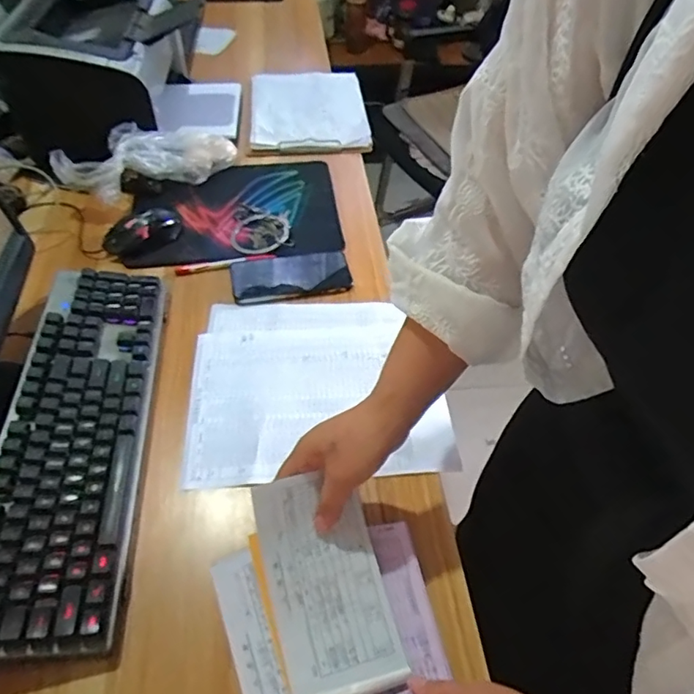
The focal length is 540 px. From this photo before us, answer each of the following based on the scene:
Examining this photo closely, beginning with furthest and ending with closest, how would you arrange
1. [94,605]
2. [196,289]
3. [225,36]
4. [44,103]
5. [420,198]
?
[420,198] → [225,36] → [44,103] → [196,289] → [94,605]

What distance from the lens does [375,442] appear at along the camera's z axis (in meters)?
0.43

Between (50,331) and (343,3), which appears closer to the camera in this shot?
(50,331)

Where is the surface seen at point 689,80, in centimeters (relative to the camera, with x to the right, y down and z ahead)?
(12.2, -9.5, 19.1)

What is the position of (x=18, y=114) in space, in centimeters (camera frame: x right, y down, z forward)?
(-53.1, -37.6, 87.0)

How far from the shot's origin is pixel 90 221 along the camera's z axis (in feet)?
2.76

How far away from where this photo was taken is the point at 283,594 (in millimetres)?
435

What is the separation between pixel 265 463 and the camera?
0.57 metres

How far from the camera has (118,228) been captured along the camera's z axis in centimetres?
76.6

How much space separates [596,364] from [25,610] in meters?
0.48

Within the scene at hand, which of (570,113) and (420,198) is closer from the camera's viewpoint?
(570,113)

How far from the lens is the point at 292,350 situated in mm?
668

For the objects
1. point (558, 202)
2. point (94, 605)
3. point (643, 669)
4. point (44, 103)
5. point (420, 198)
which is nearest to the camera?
point (558, 202)

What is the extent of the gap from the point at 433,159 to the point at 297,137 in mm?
686

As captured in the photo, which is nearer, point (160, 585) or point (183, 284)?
point (160, 585)

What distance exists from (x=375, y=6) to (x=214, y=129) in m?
1.71

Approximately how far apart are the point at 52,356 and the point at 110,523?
0.675 ft

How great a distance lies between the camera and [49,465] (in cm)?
50.6

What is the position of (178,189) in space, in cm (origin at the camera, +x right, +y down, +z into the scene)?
(-27.1, -25.3, 86.5)

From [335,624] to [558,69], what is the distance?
1.359 ft

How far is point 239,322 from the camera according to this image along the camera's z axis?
68.8cm

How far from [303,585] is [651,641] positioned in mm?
253

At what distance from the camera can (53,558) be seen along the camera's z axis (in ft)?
1.49
